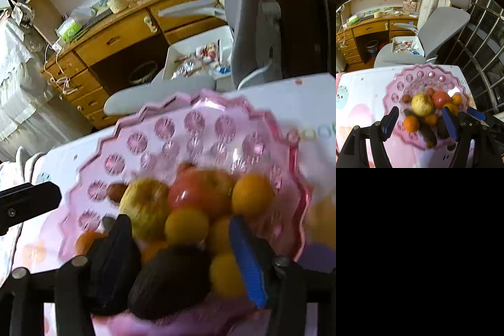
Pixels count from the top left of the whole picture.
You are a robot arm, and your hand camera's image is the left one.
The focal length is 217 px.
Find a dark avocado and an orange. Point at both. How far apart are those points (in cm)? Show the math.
Dark avocado: at (170, 280), depth: about 14.1 cm
Orange: at (186, 225), depth: about 15.8 cm
Offset in the image plane: about 4.0 cm
Depth offset = 15.8 - 14.1 = 1.7 cm
Straight-line distance = sqrt(offset in the image plane^2 + depth offset^2) = sqrt(4.0^2 + 1.7^2) = 4.3 cm
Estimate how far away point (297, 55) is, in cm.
57.1
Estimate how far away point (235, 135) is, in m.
0.23
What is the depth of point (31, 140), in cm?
153.0
